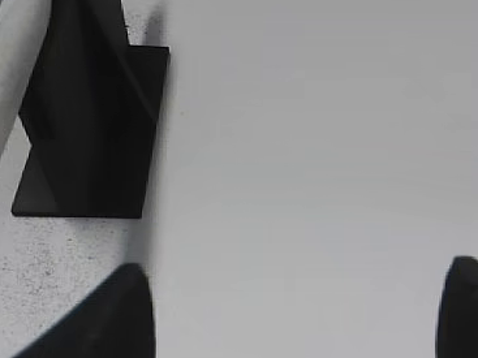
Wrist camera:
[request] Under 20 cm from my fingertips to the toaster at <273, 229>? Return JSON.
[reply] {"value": null}
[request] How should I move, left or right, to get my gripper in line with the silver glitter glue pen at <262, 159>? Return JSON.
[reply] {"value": null}
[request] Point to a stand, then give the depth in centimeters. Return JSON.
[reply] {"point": [84, 124], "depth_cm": 37.5}
